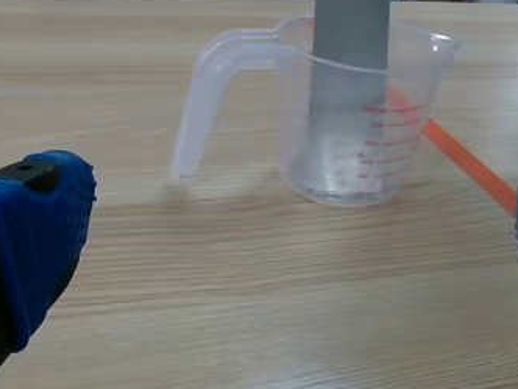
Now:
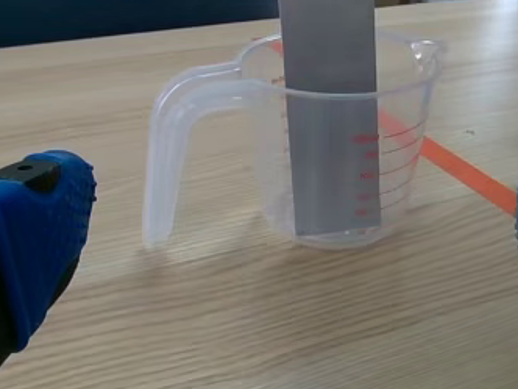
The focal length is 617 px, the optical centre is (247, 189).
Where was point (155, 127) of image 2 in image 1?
[194, 78]
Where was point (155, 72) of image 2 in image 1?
[200, 34]
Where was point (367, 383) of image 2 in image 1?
[341, 314]
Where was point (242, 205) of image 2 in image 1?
[261, 160]
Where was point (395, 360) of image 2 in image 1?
[369, 300]
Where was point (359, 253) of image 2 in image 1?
[356, 214]
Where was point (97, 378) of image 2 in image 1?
[119, 277]
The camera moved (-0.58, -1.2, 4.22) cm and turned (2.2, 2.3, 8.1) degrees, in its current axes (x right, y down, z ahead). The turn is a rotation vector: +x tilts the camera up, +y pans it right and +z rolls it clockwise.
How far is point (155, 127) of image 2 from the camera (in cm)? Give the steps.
Same point in image 1: (194, 78)
Lens distortion: small
Corrected for the turn = (194, 78) rotated by (-2.2, -2.3, -8.1) degrees = (156, 112)
Parallax in y = 112 − 127 = -15 px
Pixels from centre = 112 − 189 = -77 px
Depth = (focal length × move down − pixels from centre × move ahead) ÷ parallax = (617 × (-1.2) − (-77) × 4.22) ÷ (-15) = (-740.4 − (-324.94)) ÷ (-15) = -415.46 ÷ (-15) = 27.7 cm
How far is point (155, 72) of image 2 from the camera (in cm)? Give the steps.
Same point in image 1: (200, 34)
Lens distortion: small
Corrected for the turn = (200, 34) rotated by (-2.2, -2.3, -8.1) degrees = (156, 68)
Parallax in y = 68 − 72 = -4 px, too small to triangulate
Depth by eye ≈ 52.6 cm
